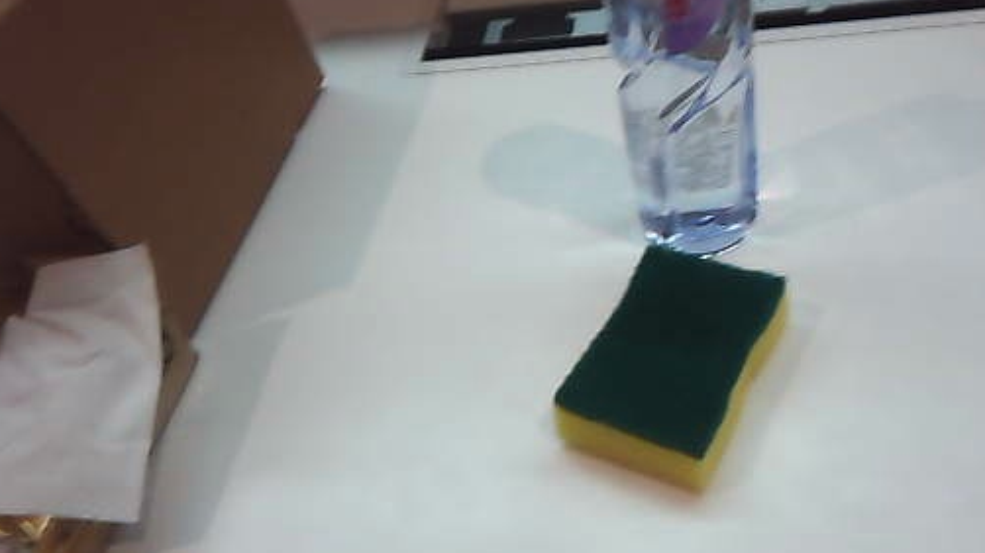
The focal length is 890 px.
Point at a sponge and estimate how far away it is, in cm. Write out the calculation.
Location: (675, 351)
Edge pixels: (620, 464), (718, 261)
Apparent size = √((718 − 620)² + (464 − 261)²) = 225 px
Real size ≈ 10.6 cm
Depth = focal length × real size ÷ apparent size = 890 × 10.6 ÷ 225 = 41.9 cm
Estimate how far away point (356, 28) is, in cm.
66.3
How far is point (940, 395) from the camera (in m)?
0.381
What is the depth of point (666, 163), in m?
0.419
